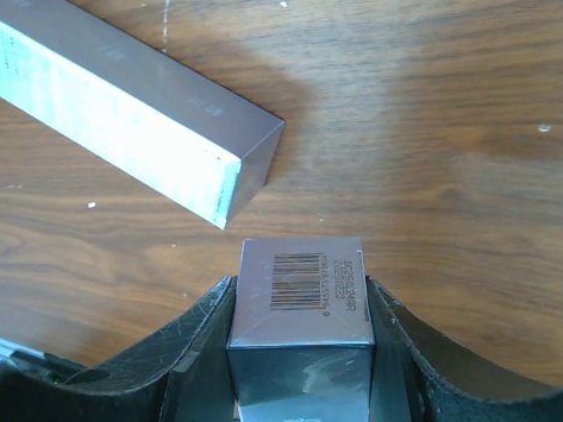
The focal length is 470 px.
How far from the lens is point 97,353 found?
1.590 ft

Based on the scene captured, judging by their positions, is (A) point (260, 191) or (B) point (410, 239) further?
(A) point (260, 191)

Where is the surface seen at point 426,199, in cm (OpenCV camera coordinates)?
(6.3, -0.5, 19.9)

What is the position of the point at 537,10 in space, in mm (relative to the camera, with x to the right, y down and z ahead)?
(79, -62, 142)

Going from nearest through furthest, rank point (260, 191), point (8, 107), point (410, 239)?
point (410, 239) < point (260, 191) < point (8, 107)

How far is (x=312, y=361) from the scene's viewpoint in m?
0.12

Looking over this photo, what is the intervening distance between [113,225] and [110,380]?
275 mm

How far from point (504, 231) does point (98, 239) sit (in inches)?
10.88

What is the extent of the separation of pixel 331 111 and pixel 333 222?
0.06m

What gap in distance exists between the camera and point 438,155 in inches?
7.28

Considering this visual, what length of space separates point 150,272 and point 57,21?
18.0 cm

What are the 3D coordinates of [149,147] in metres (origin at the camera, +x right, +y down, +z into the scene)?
(-0.056, -0.027, 0.205)

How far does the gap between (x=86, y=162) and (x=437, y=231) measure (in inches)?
8.54

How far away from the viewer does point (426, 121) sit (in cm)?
18.0

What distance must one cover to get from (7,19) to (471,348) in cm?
26.6

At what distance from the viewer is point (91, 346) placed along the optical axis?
482 mm

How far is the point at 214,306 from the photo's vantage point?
113mm

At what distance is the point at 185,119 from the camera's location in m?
0.19

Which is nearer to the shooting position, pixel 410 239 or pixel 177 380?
pixel 177 380

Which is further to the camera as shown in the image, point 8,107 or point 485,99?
point 8,107

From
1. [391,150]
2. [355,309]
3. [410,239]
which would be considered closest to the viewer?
[355,309]

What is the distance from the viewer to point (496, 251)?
197mm

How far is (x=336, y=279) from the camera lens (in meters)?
0.13
